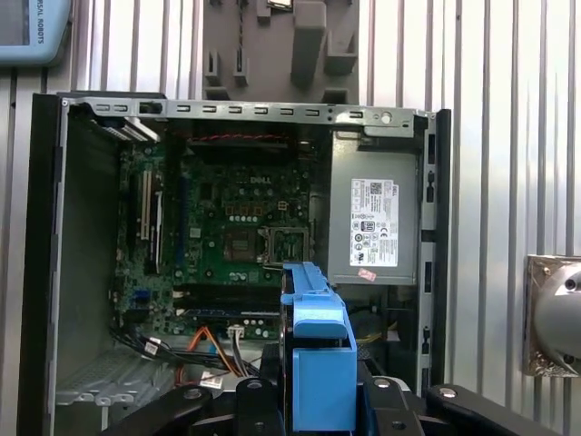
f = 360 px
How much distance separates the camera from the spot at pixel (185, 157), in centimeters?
46.0 centimeters
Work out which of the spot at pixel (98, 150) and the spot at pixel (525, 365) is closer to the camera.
the spot at pixel (98, 150)
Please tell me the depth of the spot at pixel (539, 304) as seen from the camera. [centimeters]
47.1 centimeters
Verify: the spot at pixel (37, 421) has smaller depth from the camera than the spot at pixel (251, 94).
yes
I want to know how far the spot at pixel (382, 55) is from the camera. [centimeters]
49.0 centimeters
